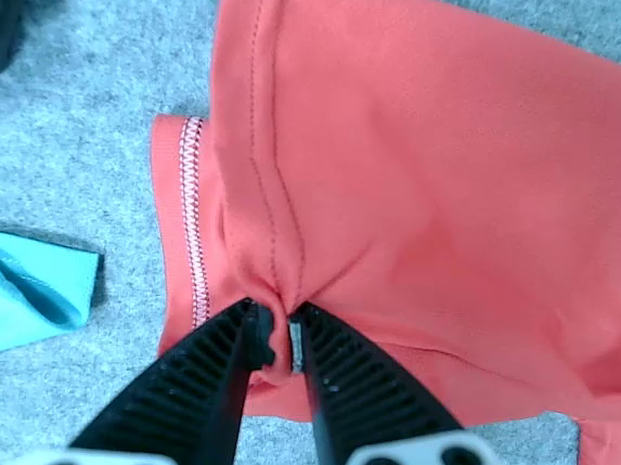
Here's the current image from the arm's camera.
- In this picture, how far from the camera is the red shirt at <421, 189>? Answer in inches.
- 6.3 inches
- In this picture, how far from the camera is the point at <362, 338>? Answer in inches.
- 4.4 inches
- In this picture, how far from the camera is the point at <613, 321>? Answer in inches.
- 7.1 inches
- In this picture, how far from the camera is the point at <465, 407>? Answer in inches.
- 7.5 inches
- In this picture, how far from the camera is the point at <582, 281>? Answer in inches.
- 6.8 inches
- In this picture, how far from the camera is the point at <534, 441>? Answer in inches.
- 9.1 inches
